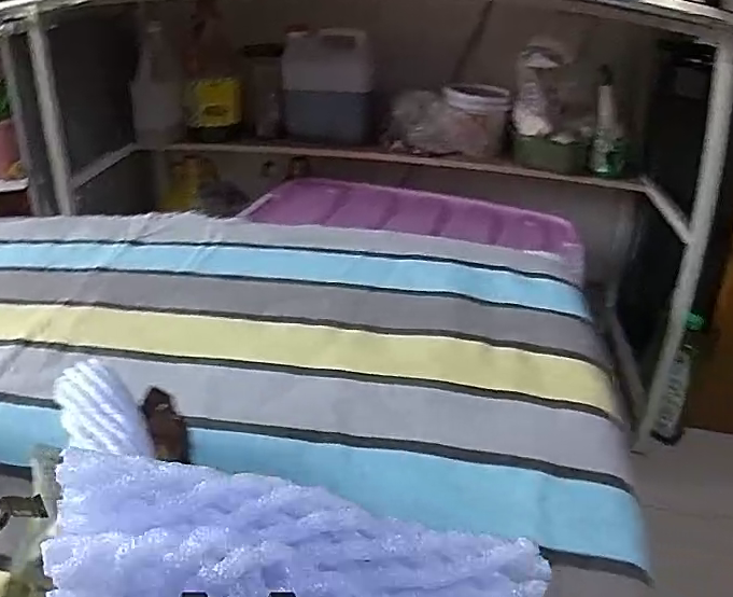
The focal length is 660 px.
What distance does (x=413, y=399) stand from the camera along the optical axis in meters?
0.321

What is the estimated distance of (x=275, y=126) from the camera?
1231 mm

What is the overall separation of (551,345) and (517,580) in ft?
0.796

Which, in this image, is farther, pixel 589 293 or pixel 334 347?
pixel 589 293

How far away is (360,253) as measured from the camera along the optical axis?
0.471 meters

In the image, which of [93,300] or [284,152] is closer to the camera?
[93,300]

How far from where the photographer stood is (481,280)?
1.457 ft

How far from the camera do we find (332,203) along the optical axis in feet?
3.649

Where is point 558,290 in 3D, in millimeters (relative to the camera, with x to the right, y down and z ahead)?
(131, -10, 443)

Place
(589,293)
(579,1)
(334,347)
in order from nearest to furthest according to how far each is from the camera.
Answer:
(334,347)
(579,1)
(589,293)

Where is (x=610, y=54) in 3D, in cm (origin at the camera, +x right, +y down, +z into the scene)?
(48.0, -48.2, 115.8)

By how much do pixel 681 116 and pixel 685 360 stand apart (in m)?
0.426

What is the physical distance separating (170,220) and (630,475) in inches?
15.29

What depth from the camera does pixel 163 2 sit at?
1.127 m

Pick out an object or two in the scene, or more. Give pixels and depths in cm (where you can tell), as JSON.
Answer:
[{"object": "small brown wrapper", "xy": [167, 421], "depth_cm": 26.8}, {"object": "white foam net", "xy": [299, 578]}]

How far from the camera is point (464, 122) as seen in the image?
1.140 metres

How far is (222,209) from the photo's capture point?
1307 millimetres

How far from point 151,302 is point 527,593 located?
31.7 cm
